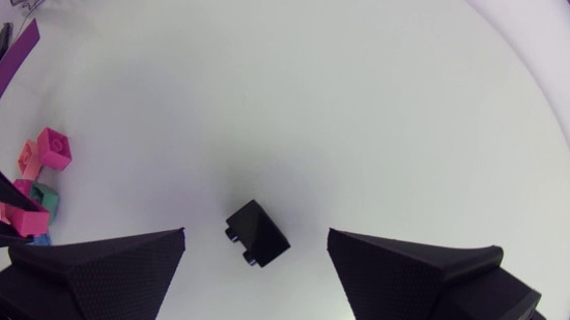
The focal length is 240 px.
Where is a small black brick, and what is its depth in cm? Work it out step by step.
Position in the image: (256, 235)
Edge pixels: (237, 211), (274, 259)
Size in pixels = sqrt((274 - 237)**2 + (259 - 211)**2) = 61 px
Physical size ~ 3.1 cm
Distance from the camera = focal length * physical size / size in pixels = 240 * 3.1 / 61 = 12.2 cm
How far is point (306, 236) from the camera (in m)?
0.144
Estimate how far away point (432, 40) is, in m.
0.169
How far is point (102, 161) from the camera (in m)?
0.168
